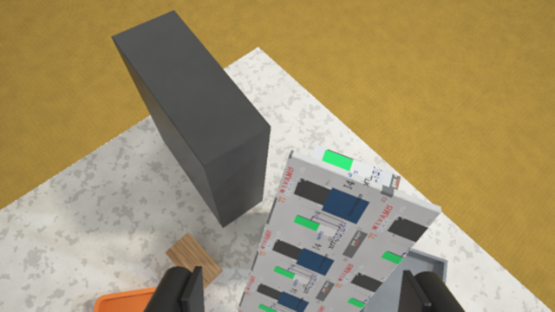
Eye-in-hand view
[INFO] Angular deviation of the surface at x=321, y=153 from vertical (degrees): 90
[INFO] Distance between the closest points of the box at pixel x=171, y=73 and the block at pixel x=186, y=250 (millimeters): 27
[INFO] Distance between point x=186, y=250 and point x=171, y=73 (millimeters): 160
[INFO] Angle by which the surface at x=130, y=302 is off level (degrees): 0
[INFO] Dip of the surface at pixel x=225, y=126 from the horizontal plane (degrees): 0
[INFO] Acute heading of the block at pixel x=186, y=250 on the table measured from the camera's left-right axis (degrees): 44
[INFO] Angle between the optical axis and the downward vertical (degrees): 26
